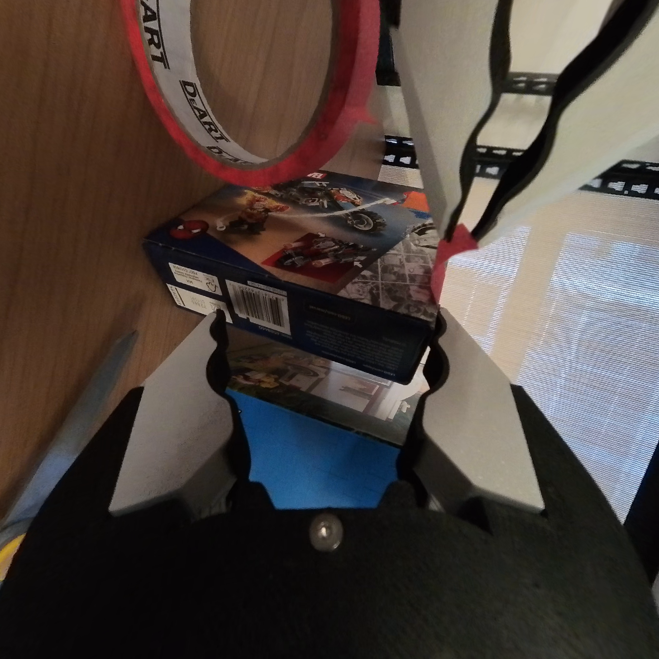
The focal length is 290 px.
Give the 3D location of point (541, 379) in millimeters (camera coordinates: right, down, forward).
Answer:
(358, 85, 489)

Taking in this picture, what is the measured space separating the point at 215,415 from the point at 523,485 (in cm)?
7.4

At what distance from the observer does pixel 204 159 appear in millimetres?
128

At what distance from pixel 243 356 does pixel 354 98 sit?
7.18 inches

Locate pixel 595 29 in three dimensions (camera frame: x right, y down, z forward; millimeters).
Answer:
(414, -468, 454)

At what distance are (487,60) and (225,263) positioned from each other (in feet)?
0.358

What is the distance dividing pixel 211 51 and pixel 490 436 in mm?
211

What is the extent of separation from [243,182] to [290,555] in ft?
0.440

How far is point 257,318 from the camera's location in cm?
14.6

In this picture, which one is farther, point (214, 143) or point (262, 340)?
point (262, 340)

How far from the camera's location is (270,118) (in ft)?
0.676

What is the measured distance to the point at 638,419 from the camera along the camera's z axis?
45.4 centimetres

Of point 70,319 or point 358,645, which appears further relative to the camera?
point 70,319

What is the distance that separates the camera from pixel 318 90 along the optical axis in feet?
0.839

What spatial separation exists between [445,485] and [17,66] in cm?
16.9

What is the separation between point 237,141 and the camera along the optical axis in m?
0.184

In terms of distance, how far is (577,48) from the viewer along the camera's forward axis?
46.0 centimetres

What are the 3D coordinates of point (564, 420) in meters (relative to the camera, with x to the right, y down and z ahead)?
(0.392, 0.152, 0.482)

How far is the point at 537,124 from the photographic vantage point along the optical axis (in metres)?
0.478

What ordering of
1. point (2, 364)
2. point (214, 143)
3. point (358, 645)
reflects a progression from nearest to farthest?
point (358, 645) < point (2, 364) < point (214, 143)

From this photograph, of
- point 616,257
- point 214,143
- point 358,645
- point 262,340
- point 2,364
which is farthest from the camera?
point 616,257

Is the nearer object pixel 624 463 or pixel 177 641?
pixel 177 641

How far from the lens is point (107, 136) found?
4.56 inches
